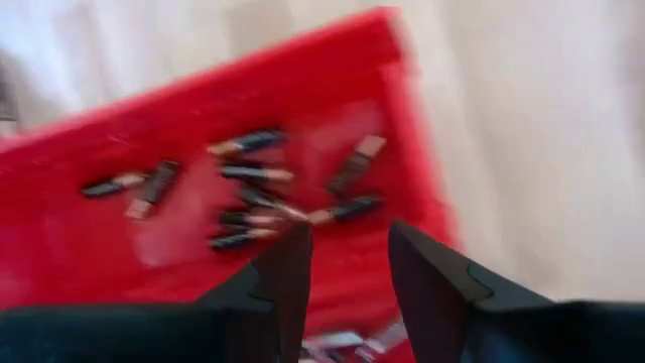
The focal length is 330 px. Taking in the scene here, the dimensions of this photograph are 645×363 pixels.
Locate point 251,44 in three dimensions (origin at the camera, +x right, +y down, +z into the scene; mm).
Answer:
(-48, -95, 228)

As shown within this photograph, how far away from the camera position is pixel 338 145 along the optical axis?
0.727ft

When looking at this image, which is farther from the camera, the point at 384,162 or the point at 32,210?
the point at 32,210

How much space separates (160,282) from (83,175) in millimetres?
90

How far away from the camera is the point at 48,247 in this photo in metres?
0.245

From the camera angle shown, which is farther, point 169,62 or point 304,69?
point 169,62

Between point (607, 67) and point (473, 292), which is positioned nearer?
point (473, 292)

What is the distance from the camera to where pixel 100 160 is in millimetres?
193

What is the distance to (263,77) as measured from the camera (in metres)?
0.138

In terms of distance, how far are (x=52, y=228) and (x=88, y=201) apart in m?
0.036

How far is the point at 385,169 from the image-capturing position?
0.218m

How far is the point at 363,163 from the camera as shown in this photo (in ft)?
0.705

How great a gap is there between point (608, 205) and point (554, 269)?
5.2cm

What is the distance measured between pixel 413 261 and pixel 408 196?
5.36 inches

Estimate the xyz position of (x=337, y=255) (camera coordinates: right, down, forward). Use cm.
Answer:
(1.1, 5.0, 22.0)

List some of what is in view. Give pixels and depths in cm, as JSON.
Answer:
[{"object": "batteries", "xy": [250, 172], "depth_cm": 22.1}, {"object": "red tray", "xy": [60, 263], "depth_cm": 24.9}]

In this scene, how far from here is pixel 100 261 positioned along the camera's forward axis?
247mm

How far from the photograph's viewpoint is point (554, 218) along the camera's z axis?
0.210 meters
